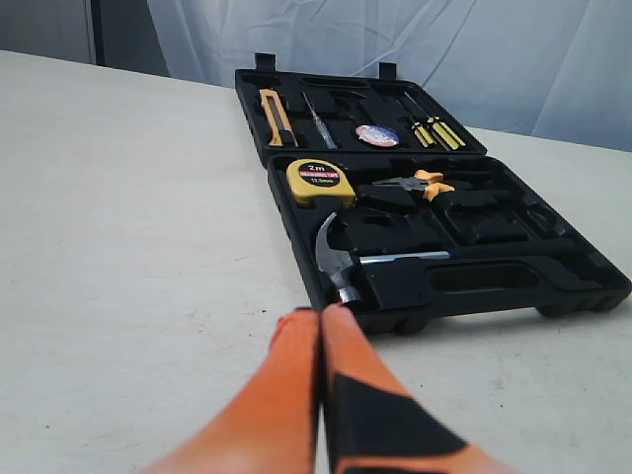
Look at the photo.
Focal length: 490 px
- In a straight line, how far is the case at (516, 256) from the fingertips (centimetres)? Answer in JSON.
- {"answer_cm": 32.1}
